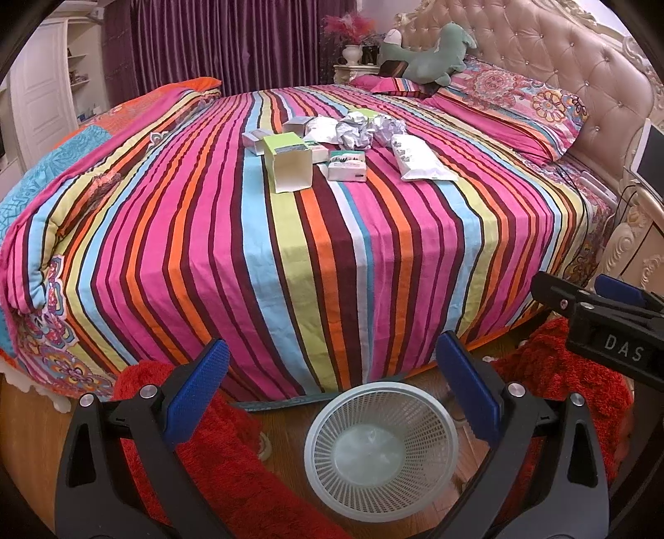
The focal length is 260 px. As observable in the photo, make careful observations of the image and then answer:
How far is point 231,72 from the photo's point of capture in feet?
6.589

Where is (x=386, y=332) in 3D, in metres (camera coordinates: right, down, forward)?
(0.080, 0.092, 0.361)

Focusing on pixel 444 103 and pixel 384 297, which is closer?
pixel 384 297

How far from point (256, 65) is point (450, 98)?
2.373 metres

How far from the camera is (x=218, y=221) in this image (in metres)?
0.282

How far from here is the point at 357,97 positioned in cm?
91.7

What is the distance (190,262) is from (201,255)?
1.5 cm

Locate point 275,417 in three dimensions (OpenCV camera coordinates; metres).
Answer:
(-0.138, 0.361, 0.538)

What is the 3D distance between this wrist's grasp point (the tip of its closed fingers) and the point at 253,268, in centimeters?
15.6

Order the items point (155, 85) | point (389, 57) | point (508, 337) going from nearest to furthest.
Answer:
point (508, 337), point (389, 57), point (155, 85)

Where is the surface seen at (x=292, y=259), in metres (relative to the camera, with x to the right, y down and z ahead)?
(-0.041, -0.010, 0.265)

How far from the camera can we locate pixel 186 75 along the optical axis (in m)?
1.848

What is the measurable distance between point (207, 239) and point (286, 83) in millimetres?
2920

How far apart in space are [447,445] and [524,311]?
1.245ft

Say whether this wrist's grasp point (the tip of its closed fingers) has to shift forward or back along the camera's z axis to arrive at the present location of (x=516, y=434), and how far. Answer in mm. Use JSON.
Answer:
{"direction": "back", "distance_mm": 87}

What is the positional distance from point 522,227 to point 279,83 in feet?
9.687

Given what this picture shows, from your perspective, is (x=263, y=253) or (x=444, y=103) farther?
(x=444, y=103)

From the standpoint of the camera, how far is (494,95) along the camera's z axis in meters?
0.609

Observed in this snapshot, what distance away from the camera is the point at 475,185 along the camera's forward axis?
1.131ft

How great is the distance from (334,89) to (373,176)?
120.0 cm

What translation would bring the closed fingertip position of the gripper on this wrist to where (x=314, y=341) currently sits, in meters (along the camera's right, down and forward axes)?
(-0.023, 0.061, 0.205)

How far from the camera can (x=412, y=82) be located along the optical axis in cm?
99.1

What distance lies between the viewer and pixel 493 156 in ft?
1.539

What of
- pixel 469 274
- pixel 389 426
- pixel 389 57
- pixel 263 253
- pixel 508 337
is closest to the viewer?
pixel 263 253

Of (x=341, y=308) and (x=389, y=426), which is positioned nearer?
(x=341, y=308)

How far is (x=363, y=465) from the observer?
45.6 cm

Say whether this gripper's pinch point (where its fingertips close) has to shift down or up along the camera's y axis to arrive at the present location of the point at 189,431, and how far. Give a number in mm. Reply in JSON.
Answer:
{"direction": "down", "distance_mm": 20}
